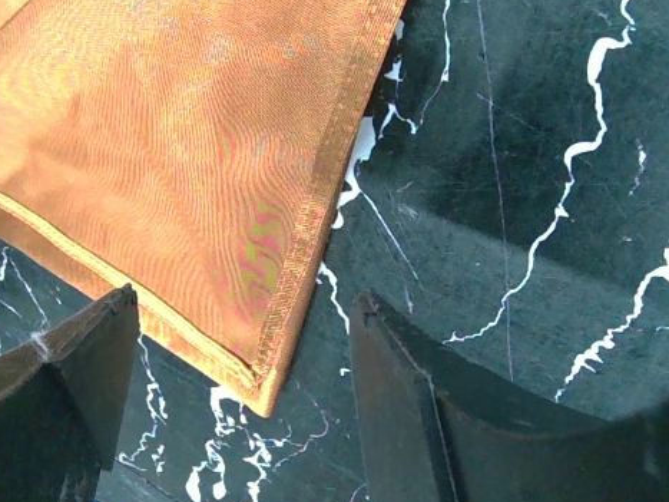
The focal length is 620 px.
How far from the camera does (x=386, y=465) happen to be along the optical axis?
10.6 cm

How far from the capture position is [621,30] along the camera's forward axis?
13.6 cm

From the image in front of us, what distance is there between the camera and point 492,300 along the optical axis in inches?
7.23

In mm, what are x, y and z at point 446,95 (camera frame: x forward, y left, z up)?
(160, -28, 39)

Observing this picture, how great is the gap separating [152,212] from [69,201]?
0.146ft

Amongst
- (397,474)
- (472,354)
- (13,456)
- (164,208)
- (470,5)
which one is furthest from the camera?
(164,208)

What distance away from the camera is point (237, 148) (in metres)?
0.190

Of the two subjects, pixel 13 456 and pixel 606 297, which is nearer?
pixel 13 456

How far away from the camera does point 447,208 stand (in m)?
0.176

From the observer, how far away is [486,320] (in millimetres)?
188

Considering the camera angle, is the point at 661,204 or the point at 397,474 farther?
the point at 661,204

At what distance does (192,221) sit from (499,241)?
0.105m

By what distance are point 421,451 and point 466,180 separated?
0.101m

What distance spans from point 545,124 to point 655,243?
3.9cm

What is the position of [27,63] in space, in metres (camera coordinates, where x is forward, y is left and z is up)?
(0.219, 0.115, 0.070)

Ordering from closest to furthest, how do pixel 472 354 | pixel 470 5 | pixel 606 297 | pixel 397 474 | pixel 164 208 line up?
pixel 397 474 → pixel 470 5 → pixel 606 297 → pixel 472 354 → pixel 164 208

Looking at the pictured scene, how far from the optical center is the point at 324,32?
0.515ft

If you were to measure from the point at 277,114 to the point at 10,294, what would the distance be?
0.704ft

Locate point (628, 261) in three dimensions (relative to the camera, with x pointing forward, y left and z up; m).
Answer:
(0.161, -0.072, -0.002)

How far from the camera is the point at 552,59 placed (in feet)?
0.475

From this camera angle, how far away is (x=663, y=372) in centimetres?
17.1

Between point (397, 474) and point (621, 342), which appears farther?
point (621, 342)

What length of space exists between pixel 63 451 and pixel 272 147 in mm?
111
